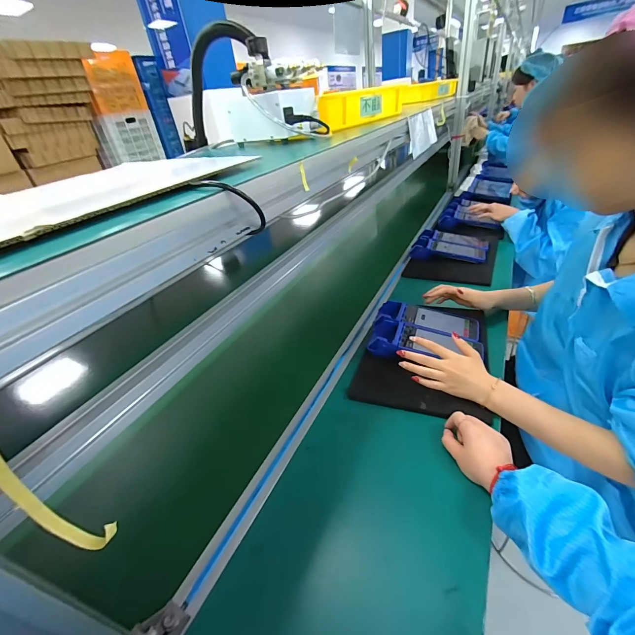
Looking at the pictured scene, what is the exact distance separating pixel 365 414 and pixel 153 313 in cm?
56.8

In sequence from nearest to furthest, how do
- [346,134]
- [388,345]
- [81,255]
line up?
[81,255] → [388,345] → [346,134]

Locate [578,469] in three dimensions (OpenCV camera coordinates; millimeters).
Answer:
(471, 274, 568)

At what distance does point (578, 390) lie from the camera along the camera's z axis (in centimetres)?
55.6

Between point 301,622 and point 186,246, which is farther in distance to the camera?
point 301,622

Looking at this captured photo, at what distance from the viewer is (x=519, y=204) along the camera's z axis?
122.4 centimetres

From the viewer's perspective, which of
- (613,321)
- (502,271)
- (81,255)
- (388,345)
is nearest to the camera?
(81,255)

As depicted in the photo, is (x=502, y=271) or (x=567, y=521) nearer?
(x=567, y=521)

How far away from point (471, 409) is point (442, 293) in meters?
0.297

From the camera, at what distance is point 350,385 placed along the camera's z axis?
25.49 inches

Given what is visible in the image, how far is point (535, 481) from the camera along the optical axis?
0.387 metres

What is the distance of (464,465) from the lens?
465 mm

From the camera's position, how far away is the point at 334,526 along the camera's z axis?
44.9 cm

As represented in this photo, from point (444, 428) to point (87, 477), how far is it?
0.618 m

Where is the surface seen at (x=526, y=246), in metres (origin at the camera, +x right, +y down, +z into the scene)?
(0.718, -0.245, 1.084)

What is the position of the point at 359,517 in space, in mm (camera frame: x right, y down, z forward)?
(60, 287, 452)

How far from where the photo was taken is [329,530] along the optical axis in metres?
0.446

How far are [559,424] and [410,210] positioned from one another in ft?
6.207

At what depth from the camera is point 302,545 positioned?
43.5cm

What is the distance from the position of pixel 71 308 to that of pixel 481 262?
101.8 centimetres

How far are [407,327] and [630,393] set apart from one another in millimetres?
362

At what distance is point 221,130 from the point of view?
2.810 feet
